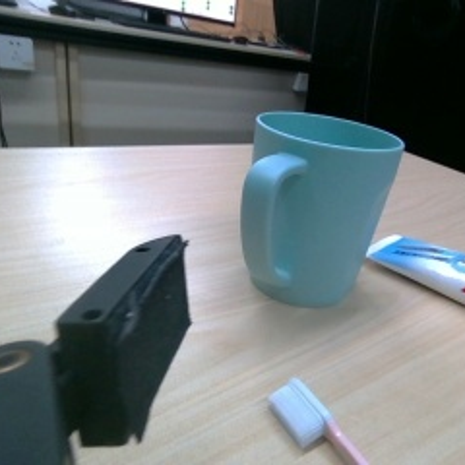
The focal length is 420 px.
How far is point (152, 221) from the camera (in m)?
0.323
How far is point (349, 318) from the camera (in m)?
0.250
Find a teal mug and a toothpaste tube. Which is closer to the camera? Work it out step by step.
Teal mug: at (320, 175), depth ≈ 20.9 cm
Toothpaste tube: at (442, 268), depth ≈ 28.8 cm
Depths: 20.9 < 28.8
Closer to the camera: teal mug
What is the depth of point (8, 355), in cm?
6.2
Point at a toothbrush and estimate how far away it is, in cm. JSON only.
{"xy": [307, 419], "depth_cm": 17.0}
